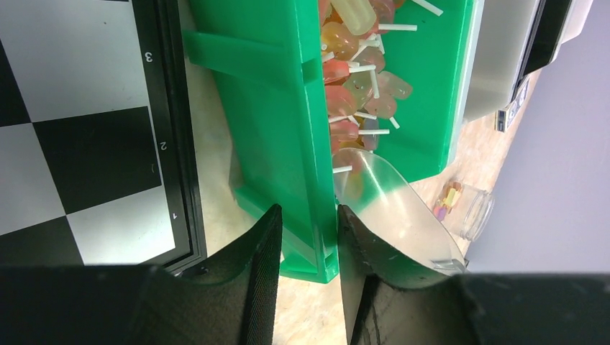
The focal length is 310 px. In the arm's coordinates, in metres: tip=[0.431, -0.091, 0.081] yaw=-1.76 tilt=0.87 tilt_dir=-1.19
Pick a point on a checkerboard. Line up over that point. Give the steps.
Checkerboard: pixel (90, 215)
Going straight down, the gripper lands at: (259, 185)
Gap right in the image ≈ -0.079 m
Gap up in the image ≈ 0.015 m (measured parallel to the ground, though from here the point appears below the landing spot)
Image right, in the arm's axes = (cos(yaw), sin(yaw)) = (cos(-1.76), sin(-1.76)) = (-0.188, -0.982)
Image up, in the arm's axes = (-sin(yaw), cos(yaw)) = (0.982, -0.188)
Move = gap right * image right + gap up * image up = -0.079 * (-0.188, -0.982) + 0.015 * (0.982, -0.188) = (0.030, 0.075) m
New position = tip + move = (0.431, -0.091) + (0.030, 0.075) = (0.461, -0.016) m
Distance to move = sqrt(0.030^2 + 0.075^2) = 0.081 m
Already lined up (within 0.02 m)? 0.081 >= 0.02, so no
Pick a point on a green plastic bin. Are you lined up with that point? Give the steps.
Green plastic bin: pixel (255, 39)
Going straight down, the gripper lands at: (259, 185)
Gap right in the image ≈ -0.025 m
Gap up in the image ≈ 0.078 m
Image right, in the arm's axes = (cos(yaw), sin(yaw)) = (cos(-1.76), sin(-1.76)) = (-0.188, -0.982)
Image up, in the arm's axes = (-sin(yaw), cos(yaw)) = (0.982, -0.188)
Move = gap right * image right + gap up * image up = -0.025 * (-0.188, -0.982) + 0.078 * (0.982, -0.188) = (0.081, 0.010) m
New position = tip + move = (0.431, -0.091) + (0.081, 0.010) = (0.512, -0.081) m
Distance to move = sqrt(0.081^2 + 0.010^2) = 0.082 m
Lined up (within 0.02 m)? 0.082 >= 0.02, so no
